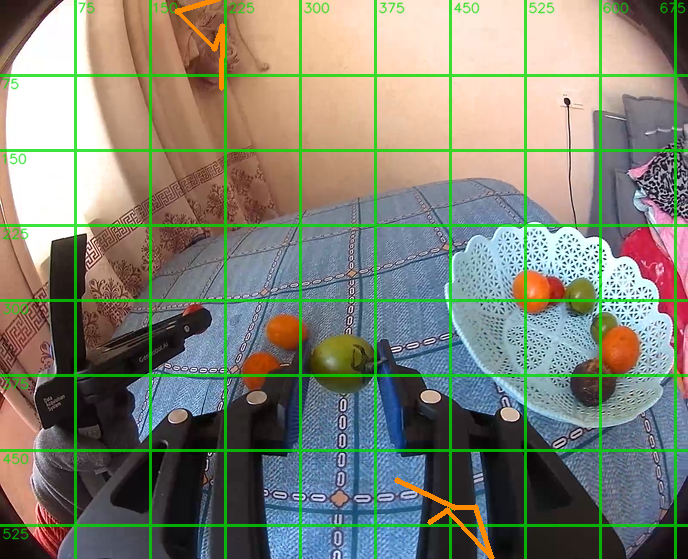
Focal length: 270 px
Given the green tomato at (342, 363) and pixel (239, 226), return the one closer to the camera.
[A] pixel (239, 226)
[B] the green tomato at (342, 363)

[B]

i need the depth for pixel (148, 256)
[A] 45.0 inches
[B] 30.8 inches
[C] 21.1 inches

[C]

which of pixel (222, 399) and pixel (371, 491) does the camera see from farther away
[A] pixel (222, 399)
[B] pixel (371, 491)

[A]

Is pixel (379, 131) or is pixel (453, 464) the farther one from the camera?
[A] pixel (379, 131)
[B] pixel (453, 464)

[A]

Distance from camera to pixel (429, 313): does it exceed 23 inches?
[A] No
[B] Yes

[A]

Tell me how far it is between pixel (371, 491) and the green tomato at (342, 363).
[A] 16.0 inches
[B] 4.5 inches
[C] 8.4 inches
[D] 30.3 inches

[B]

